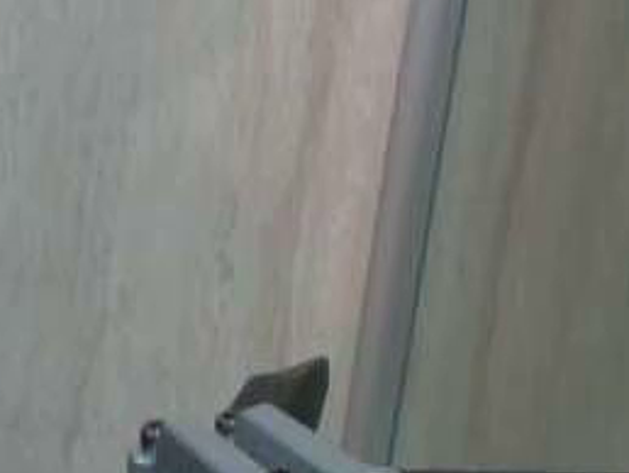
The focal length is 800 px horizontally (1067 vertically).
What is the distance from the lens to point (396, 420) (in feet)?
2.513

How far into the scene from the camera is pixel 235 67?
25.84 inches

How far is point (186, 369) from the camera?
704 millimetres

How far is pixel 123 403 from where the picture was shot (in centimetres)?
68.5

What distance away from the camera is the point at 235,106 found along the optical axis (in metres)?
0.665

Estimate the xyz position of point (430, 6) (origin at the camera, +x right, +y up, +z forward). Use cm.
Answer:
(10.5, 15.6, 70.7)

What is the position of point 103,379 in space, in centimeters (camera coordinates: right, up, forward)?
(-15.6, -8.0, 67.2)

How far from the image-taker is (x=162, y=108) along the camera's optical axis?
63.7 cm

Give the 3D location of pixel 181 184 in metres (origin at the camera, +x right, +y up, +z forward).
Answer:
(-0.100, 0.033, 0.660)

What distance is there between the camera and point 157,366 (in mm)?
691

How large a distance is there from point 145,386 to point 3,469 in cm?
10.3

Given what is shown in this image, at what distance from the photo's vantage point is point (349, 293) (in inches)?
30.21

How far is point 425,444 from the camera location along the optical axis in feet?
2.415
